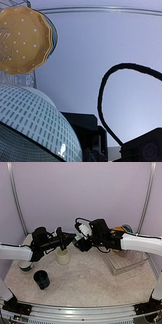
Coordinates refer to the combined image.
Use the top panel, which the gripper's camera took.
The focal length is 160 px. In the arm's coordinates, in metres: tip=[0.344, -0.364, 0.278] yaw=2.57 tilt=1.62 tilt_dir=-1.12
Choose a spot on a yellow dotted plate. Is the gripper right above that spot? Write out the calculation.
Yellow dotted plate: pixel (20, 42)
Where the gripper would land: (79, 159)
Offset right in the picture ≈ -0.317 m
Offset up in the picture ≈ 0.173 m
Picture right, in the arm's axes = (cos(yaw), sin(yaw)) = (cos(2.57), sin(2.57)) = (-0.841, 0.541)
Picture up, in the arm's axes = (-sin(yaw), cos(yaw)) = (-0.541, -0.841)
Move = offset right × picture right + offset up × picture up = -0.317 × (-0.841, 0.541) + 0.173 × (-0.541, -0.841) = (0.173, -0.317) m
Target = tip + move = (0.344, -0.364) + (0.173, -0.317) = (0.517, -0.681) m
Length of the move = √(0.173² + (-0.317)²) = 0.361 m
Lined up (within 0.02 m)? 0.361 ≥ 0.02, so no
